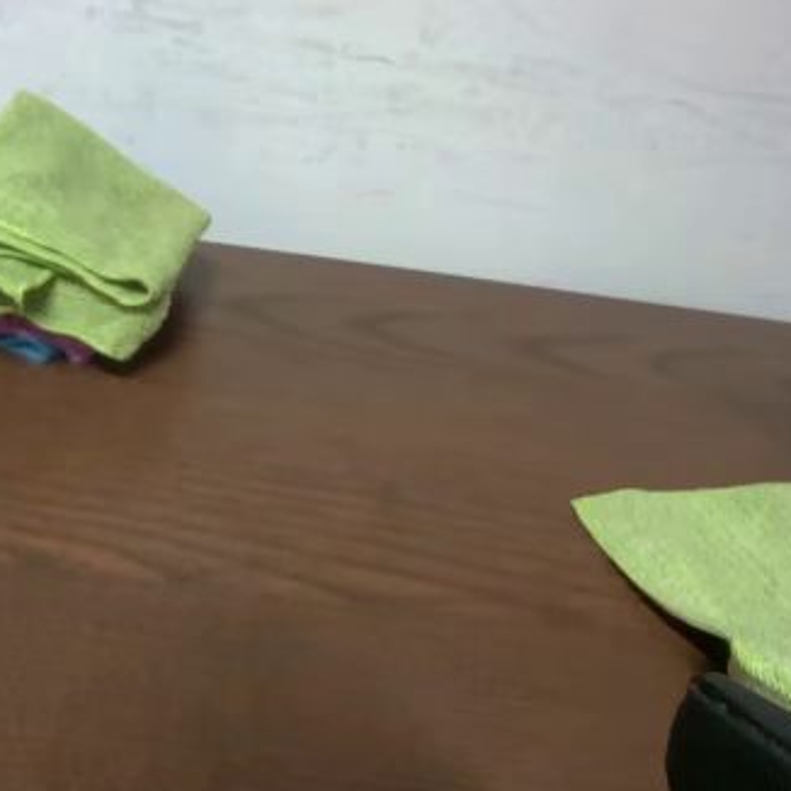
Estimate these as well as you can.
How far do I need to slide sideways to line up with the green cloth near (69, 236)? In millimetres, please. Just about 121 mm left.
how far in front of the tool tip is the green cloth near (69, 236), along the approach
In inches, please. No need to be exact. That'd be 13 in.
